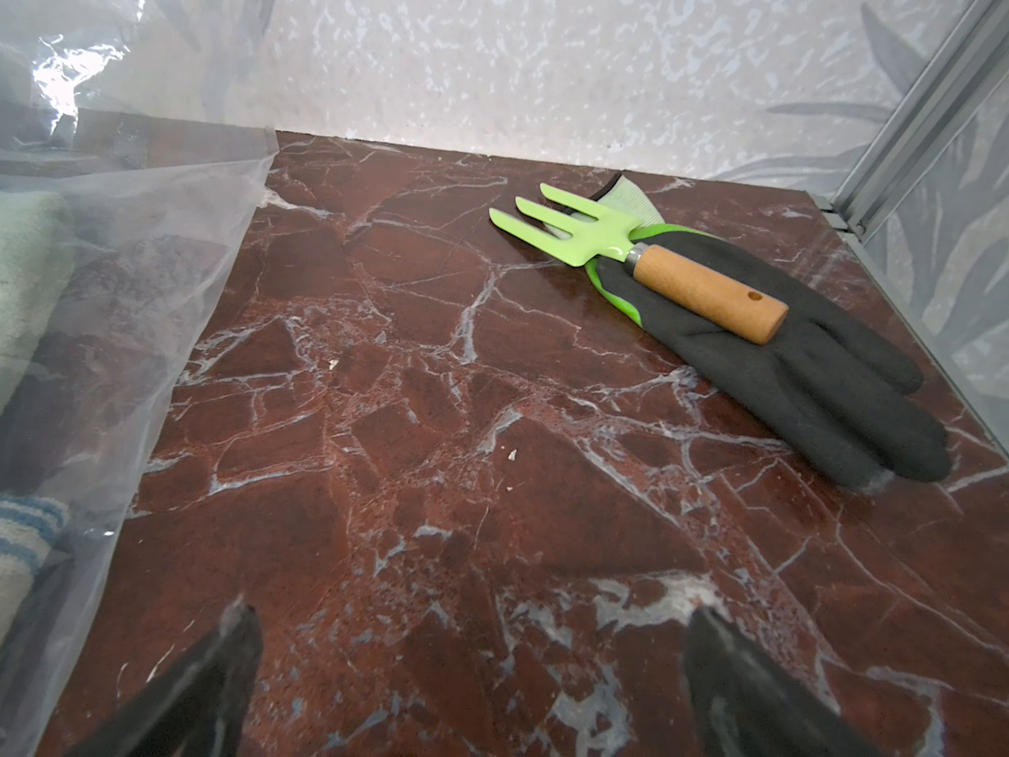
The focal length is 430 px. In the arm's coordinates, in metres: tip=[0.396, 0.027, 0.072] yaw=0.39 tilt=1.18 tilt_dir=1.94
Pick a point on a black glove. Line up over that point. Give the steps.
Black glove: pixel (796, 367)
Where the gripper would land: (463, 677)
Gap right in the picture ≈ 0.162 m
Gap up in the picture ≈ 0.121 m
Picture right, in the arm's axes = (cos(yaw), sin(yaw)) = (cos(0.39), sin(0.39)) = (0.925, 0.380)
Picture up, in the arm's axes = (-sin(yaw), cos(yaw)) = (-0.380, 0.925)
Move = gap right × picture right + gap up × picture up = 0.162 × (0.925, 0.380) + 0.121 × (-0.380, 0.925) = (0.104, 0.173) m
Goal = tip + move = (0.396, 0.027) + (0.104, 0.173) = (0.500, 0.200) m
Distance to move = √(0.104² + 0.173²) = 0.202 m
Lined up to begin with (within 0.02 m)? 0.202 ≥ 0.02, so no
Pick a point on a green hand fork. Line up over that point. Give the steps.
Green hand fork: pixel (572, 229)
Where the gripper would land: (463, 677)
Gap right in the picture ≈ 0.069 m
Gap up in the picture ≈ 0.242 m
Picture right, in the arm's axes = (cos(yaw), sin(yaw)) = (cos(0.39), sin(0.39)) = (0.925, 0.380)
Picture up, in the arm's axes = (-sin(yaw), cos(yaw)) = (-0.380, 0.925)
Move = gap right × picture right + gap up × picture up = 0.069 × (0.925, 0.380) + 0.242 × (-0.380, 0.925) = (-0.028, 0.250) m
Goal = tip + move = (0.396, 0.027) + (-0.028, 0.250) = (0.368, 0.277) m
Distance to move = √((-0.028)² + 0.250²) = 0.252 m
Lined up to begin with (within 0.02 m)? 0.252 ≥ 0.02, so no
